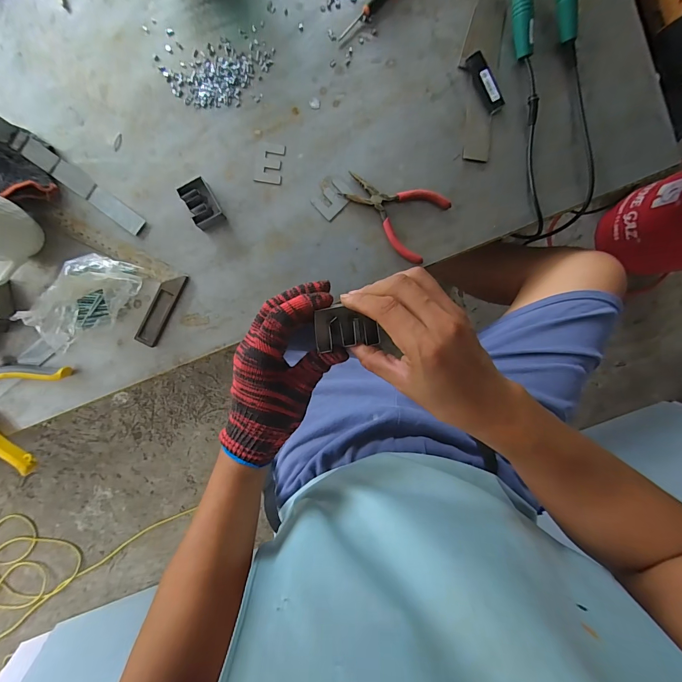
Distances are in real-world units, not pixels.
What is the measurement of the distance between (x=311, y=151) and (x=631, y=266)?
119.5 cm

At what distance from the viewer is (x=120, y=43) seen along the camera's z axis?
18.11 inches

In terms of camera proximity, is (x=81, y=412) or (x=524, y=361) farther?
(x=81, y=412)

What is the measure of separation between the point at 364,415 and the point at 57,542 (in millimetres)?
1473

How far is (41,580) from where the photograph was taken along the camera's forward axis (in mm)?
1270

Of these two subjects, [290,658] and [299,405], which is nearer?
[290,658]

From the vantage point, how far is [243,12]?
0.47m

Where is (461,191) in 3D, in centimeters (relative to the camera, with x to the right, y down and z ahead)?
(17.5, -21.6, 50.1)

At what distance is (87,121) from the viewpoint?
46.6 cm

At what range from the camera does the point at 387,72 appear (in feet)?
1.58

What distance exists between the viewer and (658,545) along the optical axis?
28.0cm

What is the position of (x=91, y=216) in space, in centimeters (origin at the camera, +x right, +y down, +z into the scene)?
(-34.2, -17.1, 47.5)

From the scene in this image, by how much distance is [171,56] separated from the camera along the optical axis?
46.5 cm

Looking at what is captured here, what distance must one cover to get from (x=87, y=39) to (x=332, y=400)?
582mm

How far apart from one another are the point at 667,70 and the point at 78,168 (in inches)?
40.11

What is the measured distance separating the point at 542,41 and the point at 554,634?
68.1 centimetres

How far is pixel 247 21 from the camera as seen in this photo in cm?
46.7

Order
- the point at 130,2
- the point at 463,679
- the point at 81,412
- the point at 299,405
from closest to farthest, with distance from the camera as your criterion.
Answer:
the point at 463,679 → the point at 299,405 → the point at 130,2 → the point at 81,412

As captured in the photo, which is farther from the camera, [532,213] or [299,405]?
[532,213]

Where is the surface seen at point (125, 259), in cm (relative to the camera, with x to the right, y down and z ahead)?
(-29.7, -11.3, 47.8)

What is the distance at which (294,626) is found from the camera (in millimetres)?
244

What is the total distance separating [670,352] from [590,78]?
4.251 feet

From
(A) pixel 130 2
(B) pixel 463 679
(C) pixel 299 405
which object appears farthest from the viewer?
(A) pixel 130 2
